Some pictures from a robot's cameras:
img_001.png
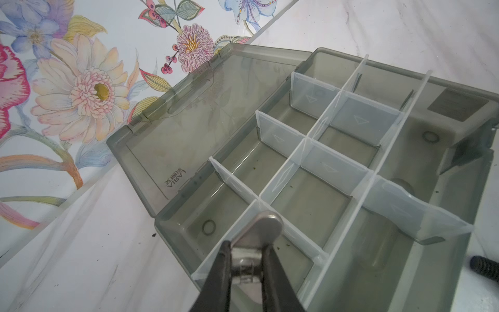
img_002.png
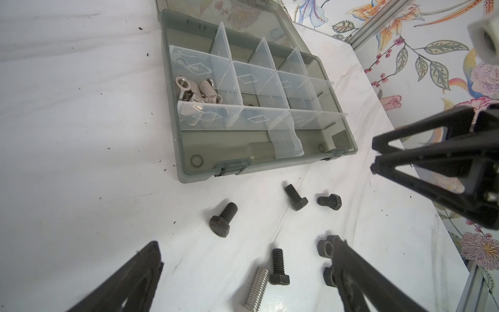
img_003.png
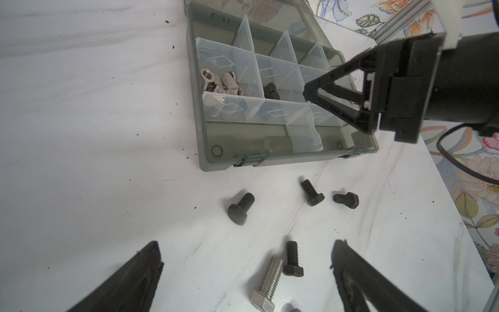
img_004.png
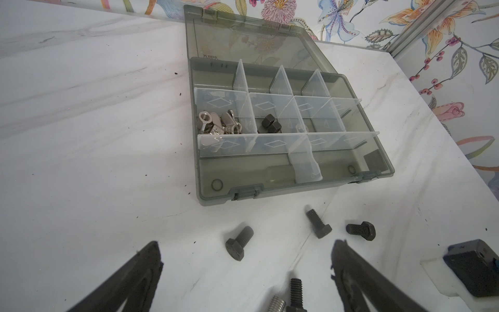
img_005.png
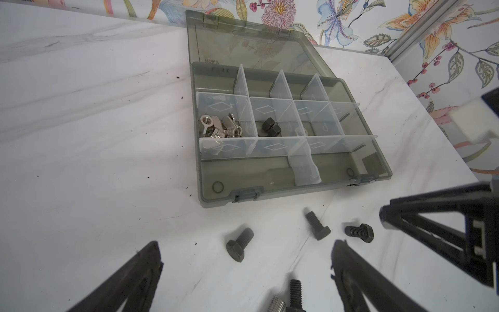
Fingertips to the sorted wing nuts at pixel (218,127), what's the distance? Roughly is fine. 18 centimetres
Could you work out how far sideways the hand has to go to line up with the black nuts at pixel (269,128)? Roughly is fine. 4 centimetres right
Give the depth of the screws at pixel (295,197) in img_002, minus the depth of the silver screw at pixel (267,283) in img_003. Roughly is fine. 7 centimetres
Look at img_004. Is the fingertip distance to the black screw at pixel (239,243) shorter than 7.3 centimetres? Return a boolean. false
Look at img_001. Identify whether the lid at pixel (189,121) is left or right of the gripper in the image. left
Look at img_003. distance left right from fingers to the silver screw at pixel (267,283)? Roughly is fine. 2 centimetres right
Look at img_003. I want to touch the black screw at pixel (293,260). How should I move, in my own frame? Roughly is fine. 6 centimetres right, 11 centimetres down and 7 centimetres forward
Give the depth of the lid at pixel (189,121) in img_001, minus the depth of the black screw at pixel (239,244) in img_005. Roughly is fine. 9 centimetres
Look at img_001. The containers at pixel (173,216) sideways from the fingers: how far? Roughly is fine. 7 centimetres left
